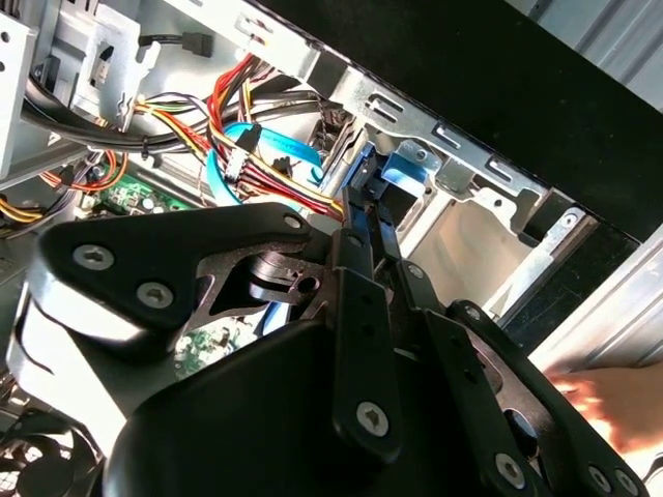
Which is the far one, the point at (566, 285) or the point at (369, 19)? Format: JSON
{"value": "point at (566, 285)"}
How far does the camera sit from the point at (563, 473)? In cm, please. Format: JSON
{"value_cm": 8.2}
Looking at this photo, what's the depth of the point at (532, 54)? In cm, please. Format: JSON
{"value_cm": 12.1}
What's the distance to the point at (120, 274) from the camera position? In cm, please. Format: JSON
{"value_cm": 7.1}
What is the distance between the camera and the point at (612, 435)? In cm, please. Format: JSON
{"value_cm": 35.3}
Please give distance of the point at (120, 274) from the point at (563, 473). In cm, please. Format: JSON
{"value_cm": 9.4}
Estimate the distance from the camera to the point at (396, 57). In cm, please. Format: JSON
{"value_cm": 12.3}
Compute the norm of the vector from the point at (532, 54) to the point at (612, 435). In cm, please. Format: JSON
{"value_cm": 37.1}
